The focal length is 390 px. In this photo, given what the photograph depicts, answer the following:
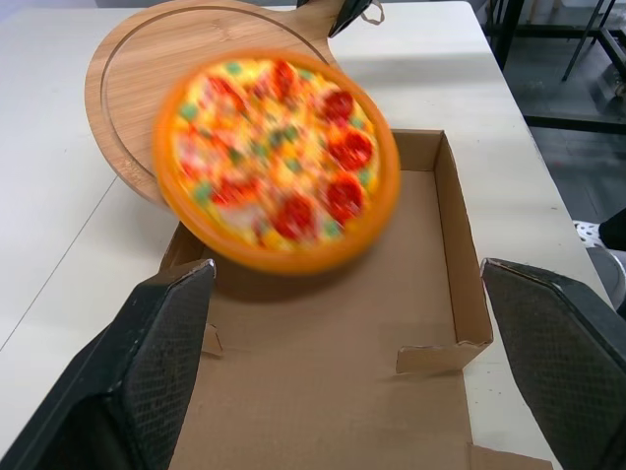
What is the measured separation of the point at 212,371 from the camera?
22.6 cm

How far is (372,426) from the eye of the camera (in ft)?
0.666

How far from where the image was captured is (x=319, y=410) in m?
0.209

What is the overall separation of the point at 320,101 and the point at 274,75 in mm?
38

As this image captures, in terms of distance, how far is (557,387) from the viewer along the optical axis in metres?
0.071

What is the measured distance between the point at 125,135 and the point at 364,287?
0.184m

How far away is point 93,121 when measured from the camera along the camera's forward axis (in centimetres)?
24.8

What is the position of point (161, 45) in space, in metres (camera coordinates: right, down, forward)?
(-0.112, -0.140, 0.286)

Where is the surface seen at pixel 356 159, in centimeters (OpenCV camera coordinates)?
(3.0, -5.2, 26.5)

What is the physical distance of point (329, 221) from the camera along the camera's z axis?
0.241 m

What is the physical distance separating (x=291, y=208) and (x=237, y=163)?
0.150ft

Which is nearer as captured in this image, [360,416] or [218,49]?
[360,416]

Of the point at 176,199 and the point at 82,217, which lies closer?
the point at 176,199

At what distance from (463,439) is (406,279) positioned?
3.91 inches

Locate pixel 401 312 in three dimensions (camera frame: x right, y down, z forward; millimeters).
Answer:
(55, 49, 243)

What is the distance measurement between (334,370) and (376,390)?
2.6 cm

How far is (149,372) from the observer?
0.063 m

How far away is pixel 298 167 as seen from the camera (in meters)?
0.255

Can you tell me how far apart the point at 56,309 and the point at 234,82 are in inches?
7.81

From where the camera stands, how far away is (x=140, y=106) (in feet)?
0.857
